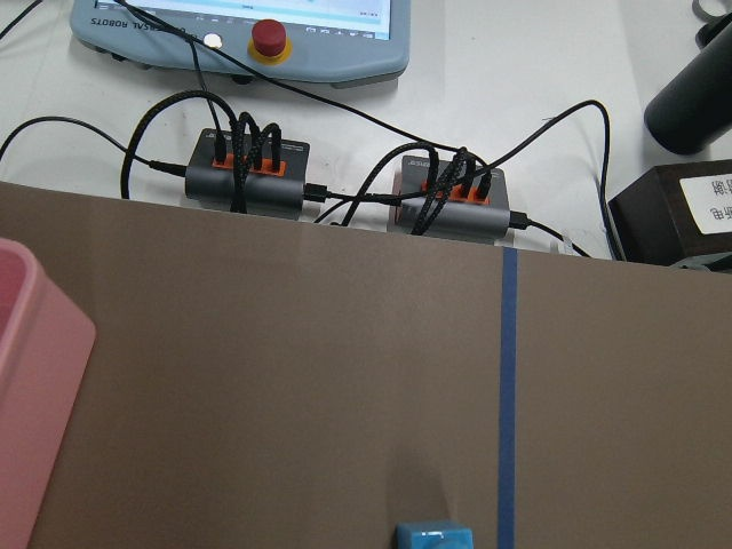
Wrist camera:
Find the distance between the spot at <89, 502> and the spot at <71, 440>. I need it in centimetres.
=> 3.4 centimetres
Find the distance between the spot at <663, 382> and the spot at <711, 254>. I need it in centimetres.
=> 13.6 centimetres
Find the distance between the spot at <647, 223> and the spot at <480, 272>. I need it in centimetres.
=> 19.7 centimetres
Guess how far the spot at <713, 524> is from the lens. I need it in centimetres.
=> 31.6 centimetres
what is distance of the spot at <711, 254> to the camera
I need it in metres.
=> 0.412 metres
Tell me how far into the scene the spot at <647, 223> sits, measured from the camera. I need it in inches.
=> 17.7 inches
